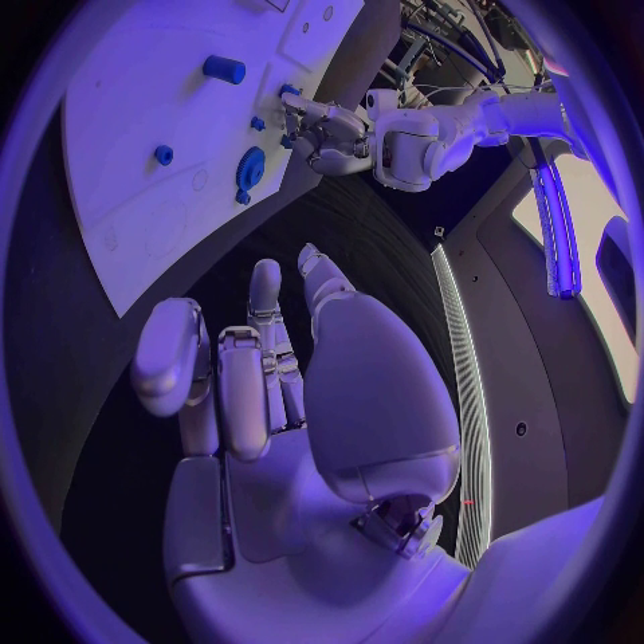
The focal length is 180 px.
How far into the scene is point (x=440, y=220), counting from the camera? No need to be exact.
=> 2.3 m.
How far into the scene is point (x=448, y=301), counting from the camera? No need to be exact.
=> 1.8 m.
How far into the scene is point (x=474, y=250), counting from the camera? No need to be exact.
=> 1.7 m.
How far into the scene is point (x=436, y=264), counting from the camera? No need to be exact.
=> 2.3 m.
